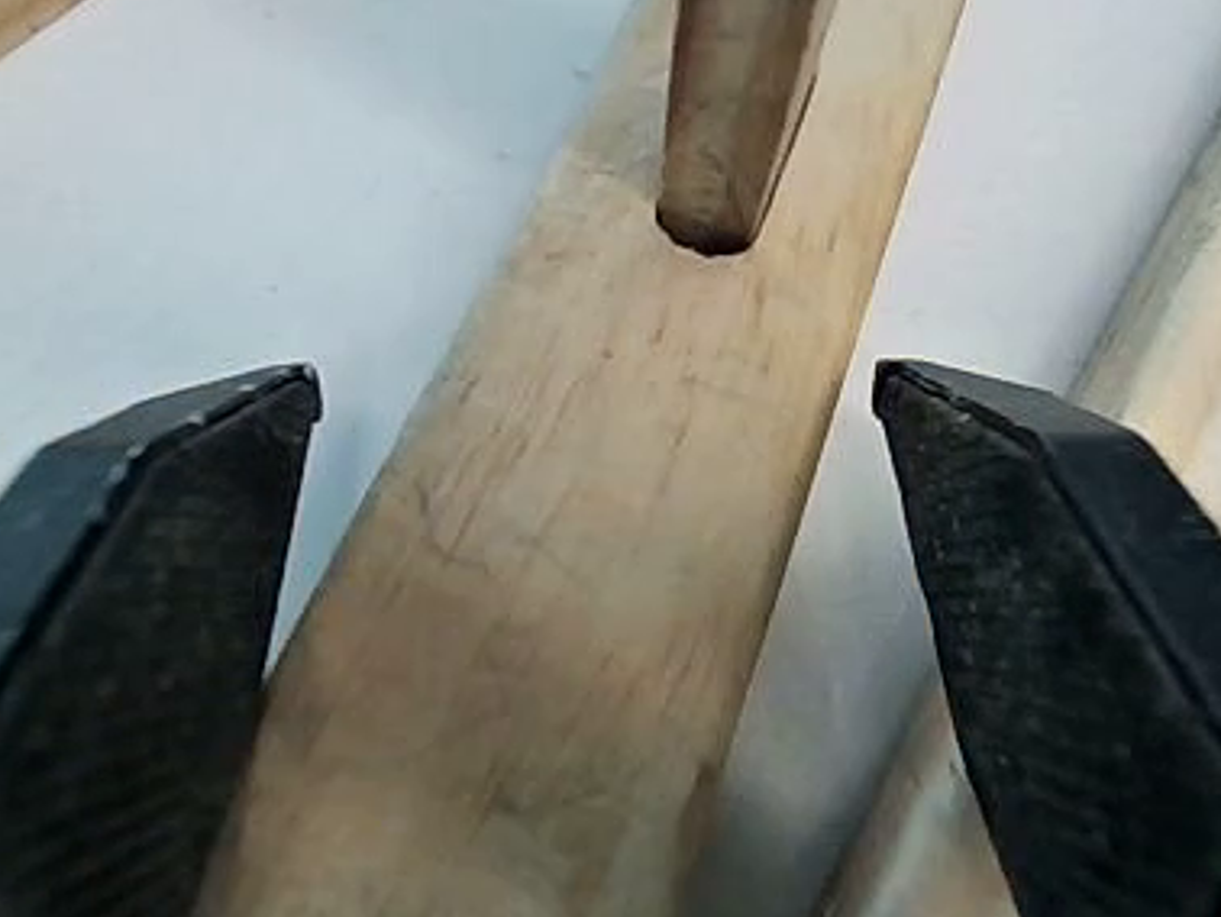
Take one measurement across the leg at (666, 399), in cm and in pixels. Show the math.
Real size ≈ 3.8 cm
Edge pixels: (459, 333), (818, 449)
Size in the image = √((818 − 459)² + (449 − 333)²) = 377 px
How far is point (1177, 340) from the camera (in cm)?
10.8
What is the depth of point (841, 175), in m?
0.112
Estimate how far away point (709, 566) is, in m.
0.092
